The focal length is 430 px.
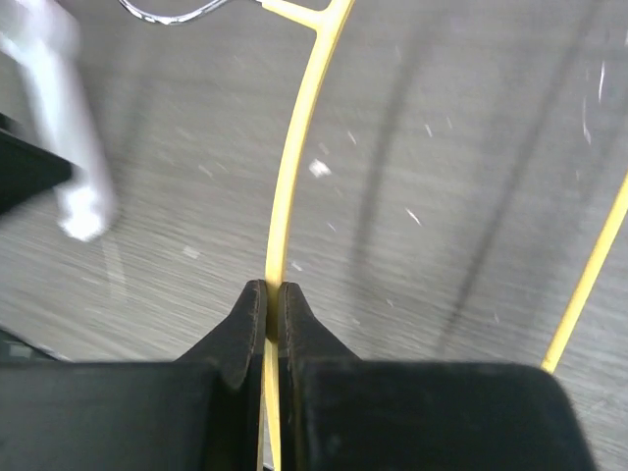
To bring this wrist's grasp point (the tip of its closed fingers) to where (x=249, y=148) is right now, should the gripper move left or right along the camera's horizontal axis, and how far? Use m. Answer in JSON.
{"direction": "left", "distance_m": 0.029}

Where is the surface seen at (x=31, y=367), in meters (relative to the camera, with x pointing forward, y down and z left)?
(0.032, 0.011, 0.023)

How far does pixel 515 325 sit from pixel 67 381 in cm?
24.0

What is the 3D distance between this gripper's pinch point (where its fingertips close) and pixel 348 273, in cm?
11.7

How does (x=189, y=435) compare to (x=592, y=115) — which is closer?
(x=189, y=435)

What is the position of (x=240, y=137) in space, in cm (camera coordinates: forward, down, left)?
(28.9, -6.7, 5.1)

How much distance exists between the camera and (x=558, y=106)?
23.4cm

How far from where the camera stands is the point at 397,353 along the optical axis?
0.248m

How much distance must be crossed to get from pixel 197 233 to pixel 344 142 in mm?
118

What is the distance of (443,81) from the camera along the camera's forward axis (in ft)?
0.829

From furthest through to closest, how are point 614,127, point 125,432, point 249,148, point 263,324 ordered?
point 249,148, point 614,127, point 263,324, point 125,432

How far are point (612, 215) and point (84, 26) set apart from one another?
398 millimetres

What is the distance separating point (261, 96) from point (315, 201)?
8.3 centimetres

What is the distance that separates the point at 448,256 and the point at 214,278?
15.1 cm

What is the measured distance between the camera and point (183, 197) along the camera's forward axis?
29.9 centimetres

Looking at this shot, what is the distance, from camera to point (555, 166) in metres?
0.233

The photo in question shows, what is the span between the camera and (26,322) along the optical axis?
33.7 centimetres

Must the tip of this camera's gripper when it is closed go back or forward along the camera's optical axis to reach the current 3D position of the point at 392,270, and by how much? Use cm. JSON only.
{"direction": "forward", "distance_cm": 10.5}

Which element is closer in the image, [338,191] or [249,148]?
[338,191]

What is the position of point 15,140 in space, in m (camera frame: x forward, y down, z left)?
(0.223, -0.053, 0.167)

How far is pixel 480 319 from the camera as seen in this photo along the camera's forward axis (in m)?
0.238

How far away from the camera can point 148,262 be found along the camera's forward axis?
0.304 meters

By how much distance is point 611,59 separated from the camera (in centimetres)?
22.9

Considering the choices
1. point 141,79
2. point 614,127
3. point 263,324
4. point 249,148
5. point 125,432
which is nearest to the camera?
point 125,432

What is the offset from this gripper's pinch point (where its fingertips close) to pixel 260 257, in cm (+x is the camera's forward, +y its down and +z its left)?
(13.0, -0.5, 2.1)

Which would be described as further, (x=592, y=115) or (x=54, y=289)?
(x=54, y=289)

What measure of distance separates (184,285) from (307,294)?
91 mm
